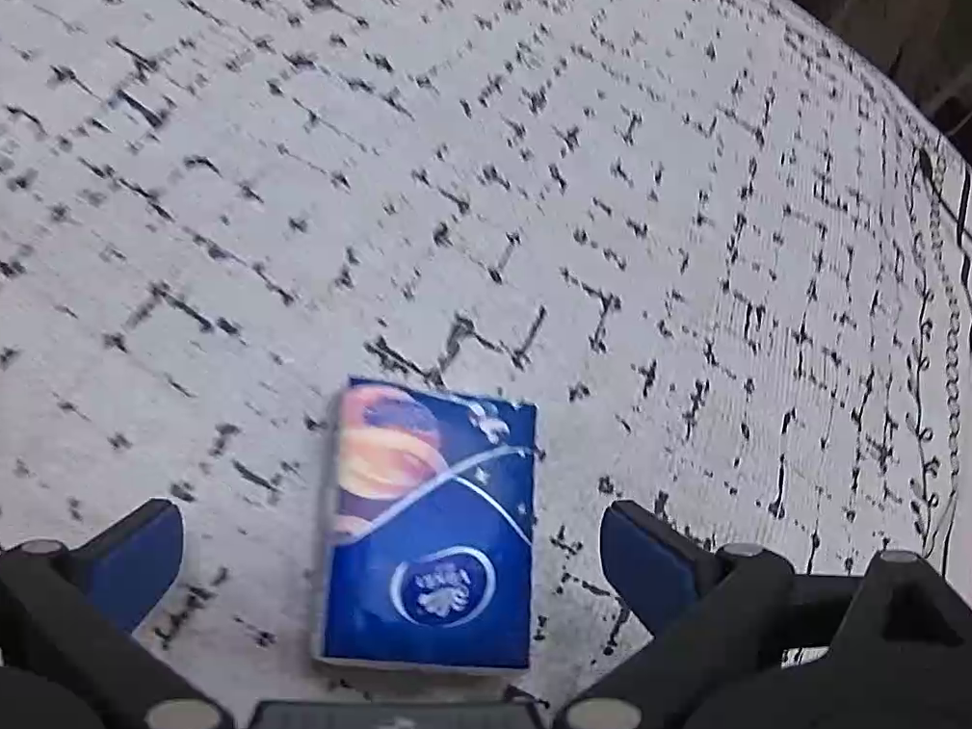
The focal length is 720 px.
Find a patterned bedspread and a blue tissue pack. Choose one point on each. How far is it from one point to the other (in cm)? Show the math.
Patterned bedspread: pixel (306, 82), depth ~ 24.5 cm
Blue tissue pack: pixel (432, 530), depth ~ 16.3 cm
Difference in the image plane ~ 14.2 cm
Depth difference = 24.5 - 16.3 = 8.2 cm
Straight-line distance = sqrt(difference in the image plane**2 + depth difference**2) = sqrt(14.2**2 + 8.2**2) = 16.4 cm
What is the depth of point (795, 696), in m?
0.057
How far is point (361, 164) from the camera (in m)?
0.234
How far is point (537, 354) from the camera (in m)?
0.217
